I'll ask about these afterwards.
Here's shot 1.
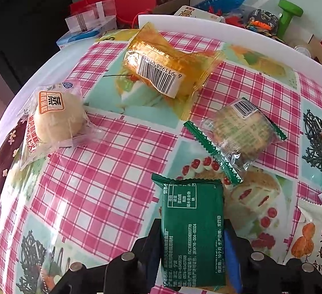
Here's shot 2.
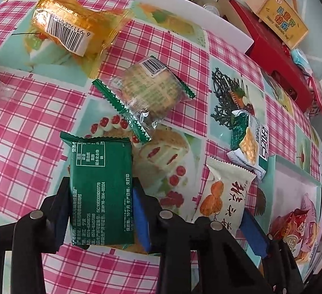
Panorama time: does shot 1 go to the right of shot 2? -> No
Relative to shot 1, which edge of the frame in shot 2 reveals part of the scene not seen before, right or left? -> Right
